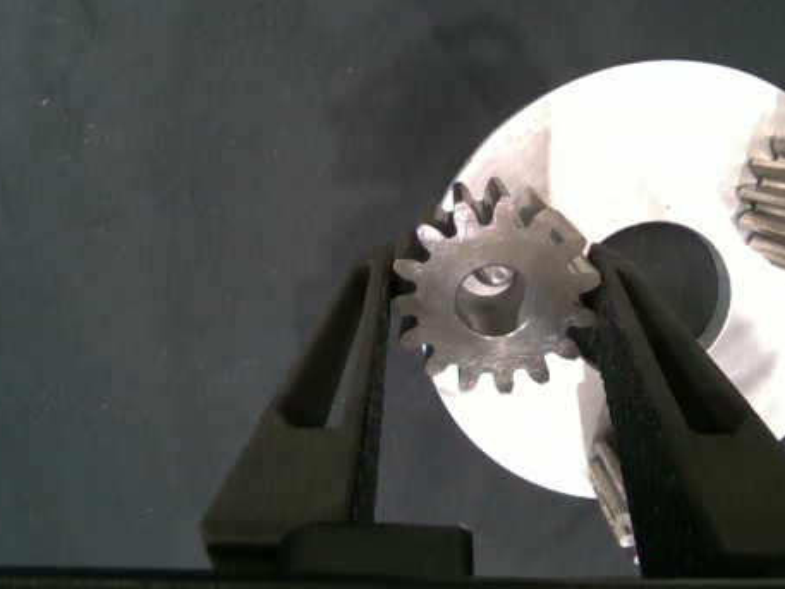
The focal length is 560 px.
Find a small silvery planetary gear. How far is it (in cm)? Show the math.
Position in the image: (481, 237)
Endpoints: (425, 368), (563, 217)
Span in pixels = sqrt((563 - 425)^2 + (368 - 217)^2) = 205 px
Actual span: about 4.2 cm
Distance = focal length * actual span / span in pixels = 560 * 4.2 / 205 = 11.5 cm
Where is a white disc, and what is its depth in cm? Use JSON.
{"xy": [634, 143], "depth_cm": 15.3}
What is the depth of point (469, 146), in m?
0.16
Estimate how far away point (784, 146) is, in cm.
15.1
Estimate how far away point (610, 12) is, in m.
0.15
